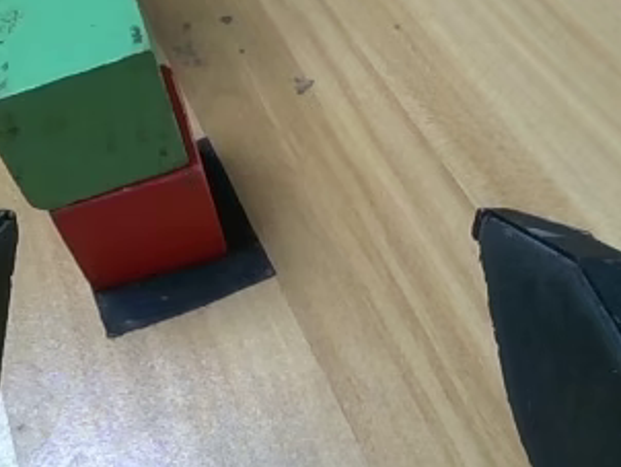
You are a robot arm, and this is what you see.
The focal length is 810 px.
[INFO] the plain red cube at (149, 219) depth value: 20.6 centimeters
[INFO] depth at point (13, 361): 21.1 centimeters
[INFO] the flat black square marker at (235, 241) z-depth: 23.0 centimeters
